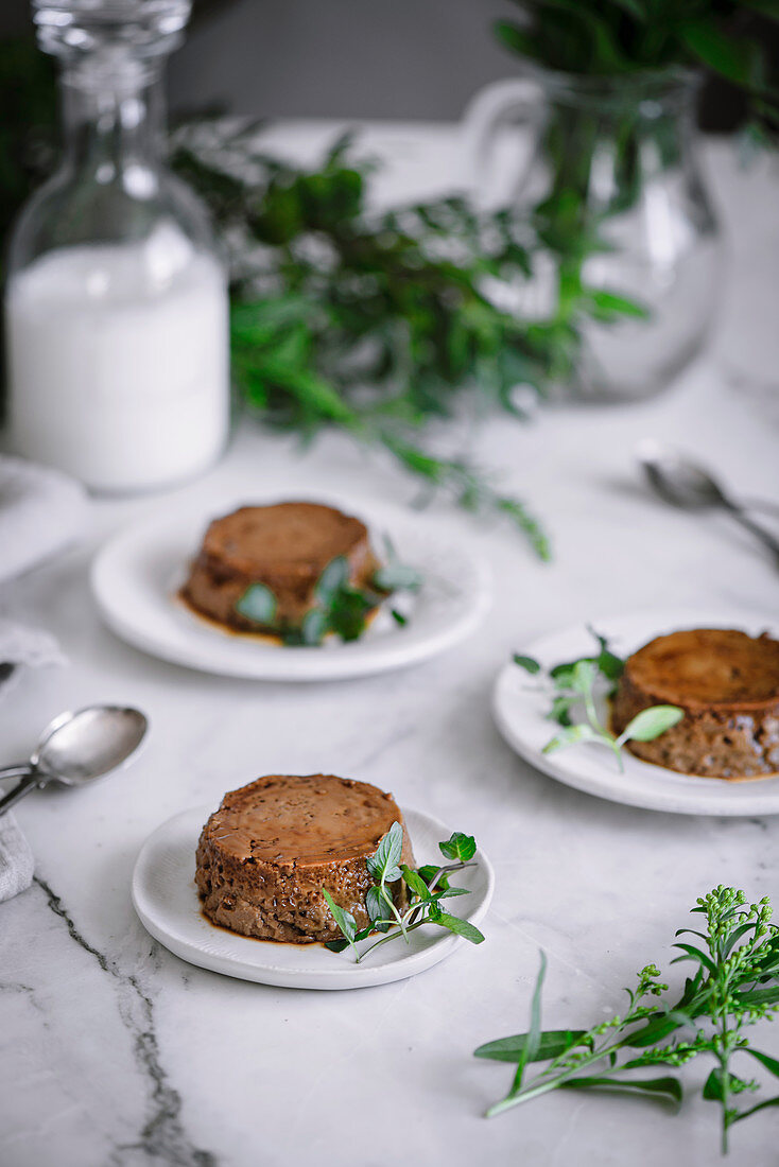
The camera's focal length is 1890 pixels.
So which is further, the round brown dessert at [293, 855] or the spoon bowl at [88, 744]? the spoon bowl
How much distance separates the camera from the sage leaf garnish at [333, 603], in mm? about 777 millimetres
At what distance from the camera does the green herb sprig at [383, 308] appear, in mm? about 993 millimetres
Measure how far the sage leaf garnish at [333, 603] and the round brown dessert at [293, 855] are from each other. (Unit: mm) about 180 millimetres
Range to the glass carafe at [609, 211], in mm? about 980 millimetres
